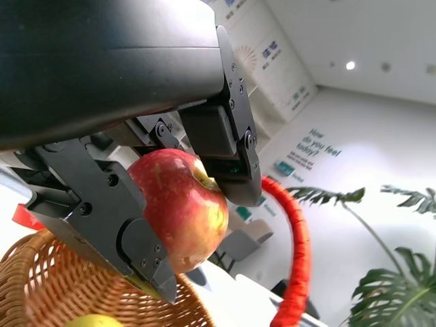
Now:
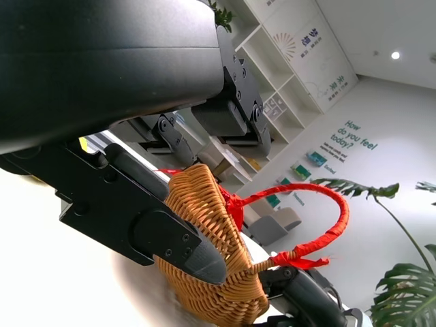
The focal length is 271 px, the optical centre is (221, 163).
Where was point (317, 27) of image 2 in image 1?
[276, 40]
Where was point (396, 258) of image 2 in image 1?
[368, 264]
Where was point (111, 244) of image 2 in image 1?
on the gripper
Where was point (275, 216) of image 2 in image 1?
[247, 230]
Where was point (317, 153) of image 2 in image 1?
[284, 163]
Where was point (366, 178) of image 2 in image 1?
[333, 185]
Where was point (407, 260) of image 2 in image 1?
[379, 265]
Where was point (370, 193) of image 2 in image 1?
[338, 199]
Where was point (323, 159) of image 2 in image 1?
[290, 168]
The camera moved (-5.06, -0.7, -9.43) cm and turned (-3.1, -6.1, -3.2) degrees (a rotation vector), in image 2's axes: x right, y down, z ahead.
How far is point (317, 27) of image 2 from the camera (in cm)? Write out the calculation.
In image 1: (276, 40)
Lens distortion: small
With the camera's turn undone = (276, 40) rotated by (3.1, 6.1, 3.2) degrees = (316, 22)
Parallax in y = 22 - 27 = -5 px, too small to triangulate
Estimated depth ≈ 363.1 cm
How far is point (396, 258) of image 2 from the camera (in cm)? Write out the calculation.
In image 1: (368, 264)
Lens distortion: small
With the camera's turn undone = (368, 264) rotated by (3.1, 6.1, 3.2) degrees = (398, 263)
Parallax in y = 263 - 258 = 5 px, too small to triangulate
Estimated depth ≈ 246.1 cm
